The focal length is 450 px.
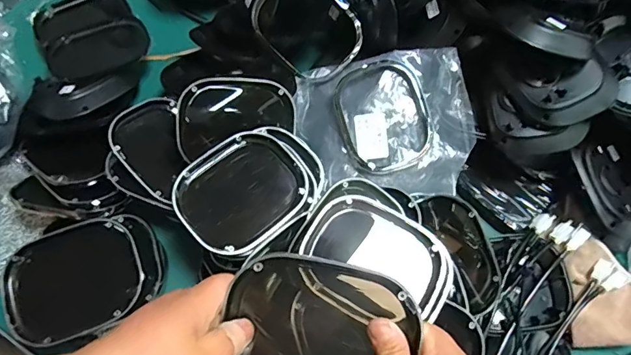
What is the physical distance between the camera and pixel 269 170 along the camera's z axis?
527 millimetres

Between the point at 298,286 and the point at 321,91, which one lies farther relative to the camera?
the point at 321,91

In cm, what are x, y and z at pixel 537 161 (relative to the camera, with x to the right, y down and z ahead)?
(30.7, -2.2, 62.7)

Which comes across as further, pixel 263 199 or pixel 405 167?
pixel 405 167

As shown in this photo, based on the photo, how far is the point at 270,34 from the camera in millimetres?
602

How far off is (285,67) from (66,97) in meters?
0.288

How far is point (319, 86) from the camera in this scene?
24.67 inches

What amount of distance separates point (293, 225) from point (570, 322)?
0.363 m

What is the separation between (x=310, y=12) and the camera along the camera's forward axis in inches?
23.90

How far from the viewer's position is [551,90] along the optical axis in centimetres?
52.5

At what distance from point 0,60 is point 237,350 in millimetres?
483

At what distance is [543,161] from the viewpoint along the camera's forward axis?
0.625m

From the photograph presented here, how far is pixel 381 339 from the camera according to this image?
31.4cm

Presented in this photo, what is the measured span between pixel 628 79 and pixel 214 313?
0.555 m

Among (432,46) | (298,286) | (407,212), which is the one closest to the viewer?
(298,286)

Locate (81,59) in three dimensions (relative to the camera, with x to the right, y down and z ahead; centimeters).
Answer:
(-35.5, -17.9, 68.5)

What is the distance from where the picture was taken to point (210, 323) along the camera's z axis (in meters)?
0.305

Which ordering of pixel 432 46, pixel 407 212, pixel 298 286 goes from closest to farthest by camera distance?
1. pixel 298 286
2. pixel 407 212
3. pixel 432 46

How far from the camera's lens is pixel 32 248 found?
0.503 meters

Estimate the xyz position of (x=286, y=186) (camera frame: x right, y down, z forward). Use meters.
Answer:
(-0.033, 0.010, 0.519)

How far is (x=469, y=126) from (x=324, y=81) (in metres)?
0.203

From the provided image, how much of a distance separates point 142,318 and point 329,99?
0.408 m

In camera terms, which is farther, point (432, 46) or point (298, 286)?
point (432, 46)
